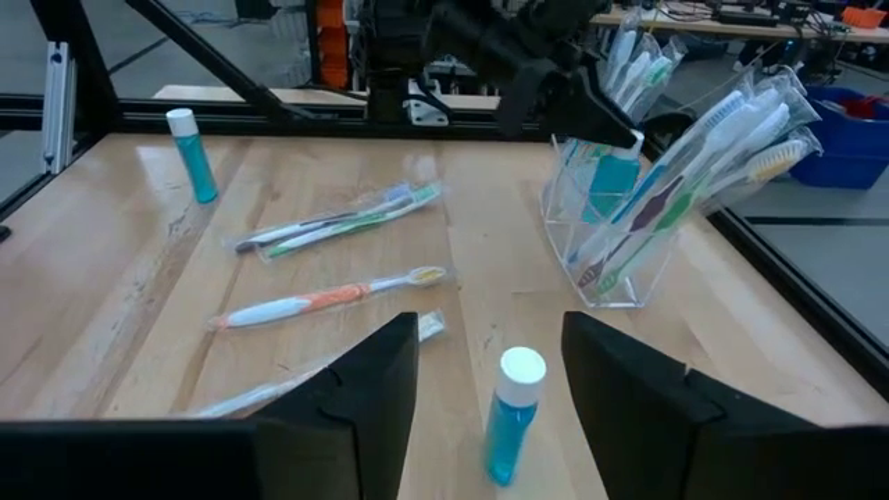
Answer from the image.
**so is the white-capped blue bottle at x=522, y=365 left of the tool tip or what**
nope

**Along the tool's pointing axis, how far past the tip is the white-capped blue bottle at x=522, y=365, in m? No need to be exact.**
It's 0.09 m.

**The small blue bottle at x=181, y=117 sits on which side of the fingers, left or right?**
Easy: left.

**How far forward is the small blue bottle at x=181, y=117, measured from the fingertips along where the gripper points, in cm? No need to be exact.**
I'd say 34 cm.

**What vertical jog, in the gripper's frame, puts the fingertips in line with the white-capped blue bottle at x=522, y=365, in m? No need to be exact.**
Move the gripper 0.07 m down.

